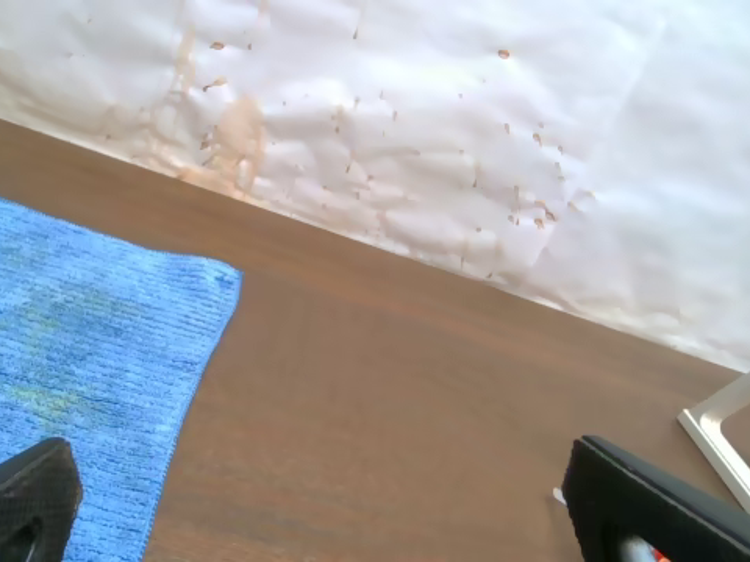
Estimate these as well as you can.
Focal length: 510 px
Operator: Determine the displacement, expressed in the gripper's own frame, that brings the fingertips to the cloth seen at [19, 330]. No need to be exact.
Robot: 20 centimeters to the left, then 10 centimeters down, then 19 centimeters forward.
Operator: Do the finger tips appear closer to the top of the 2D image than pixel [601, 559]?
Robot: Yes.
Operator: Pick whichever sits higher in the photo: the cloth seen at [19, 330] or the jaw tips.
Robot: The cloth seen at [19, 330].
